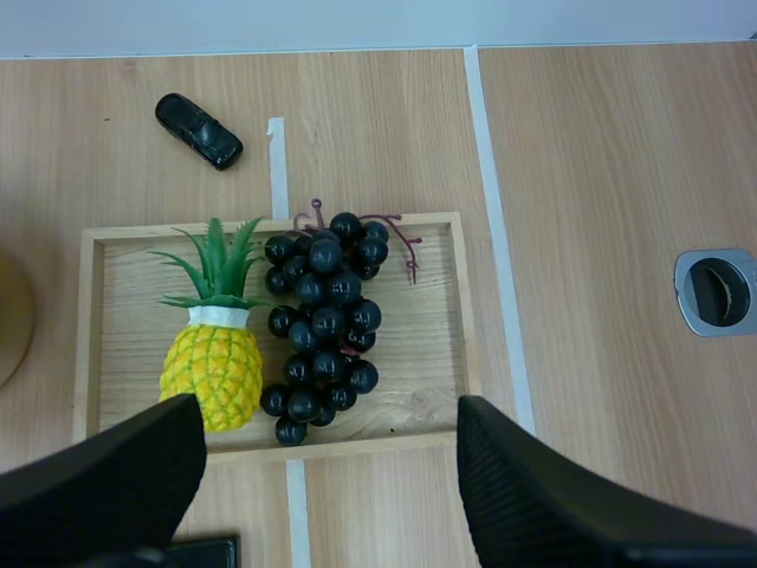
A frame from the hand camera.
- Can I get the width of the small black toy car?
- 1.0 in
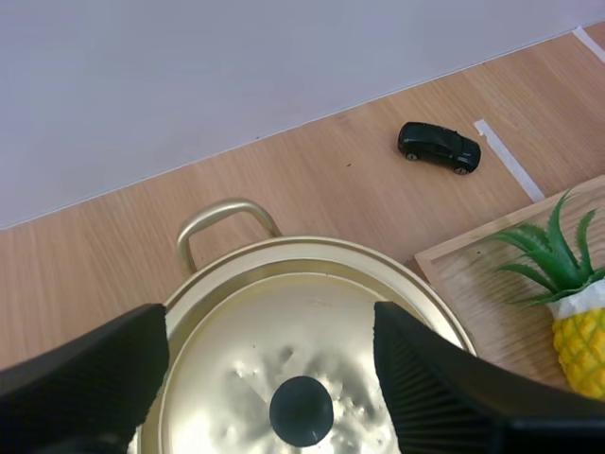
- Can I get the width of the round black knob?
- 1.1 in
